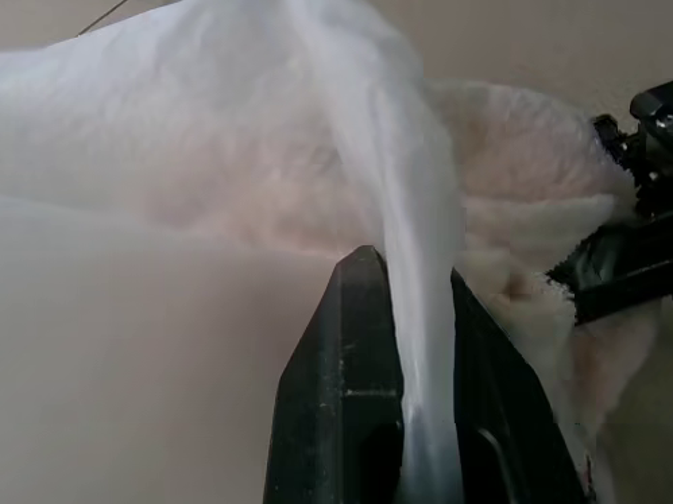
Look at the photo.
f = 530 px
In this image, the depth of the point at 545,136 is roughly 12.4 cm.
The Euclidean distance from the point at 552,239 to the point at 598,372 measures 4.0 cm.
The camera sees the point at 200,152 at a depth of 11.7 cm.
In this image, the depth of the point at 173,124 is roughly 11.6 cm.
